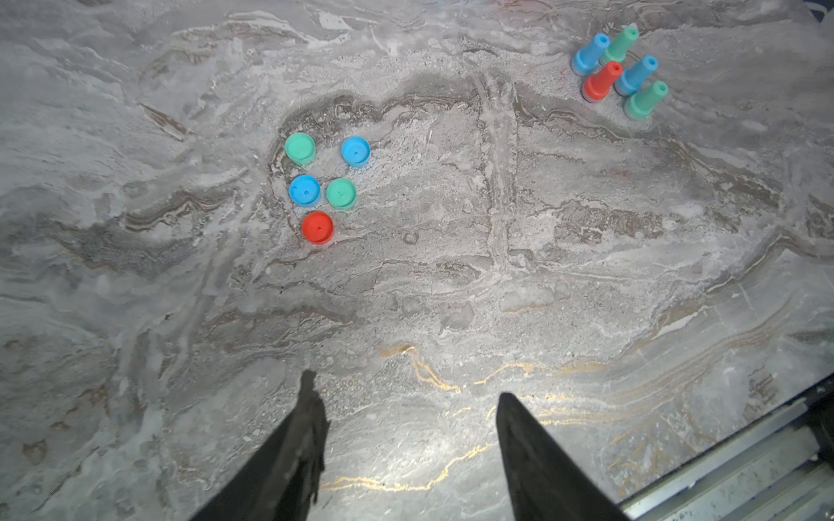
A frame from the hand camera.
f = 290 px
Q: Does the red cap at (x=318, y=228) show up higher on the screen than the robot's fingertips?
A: Yes.
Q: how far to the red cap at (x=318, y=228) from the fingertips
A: 186mm.
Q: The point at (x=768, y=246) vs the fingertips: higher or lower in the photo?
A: Higher.
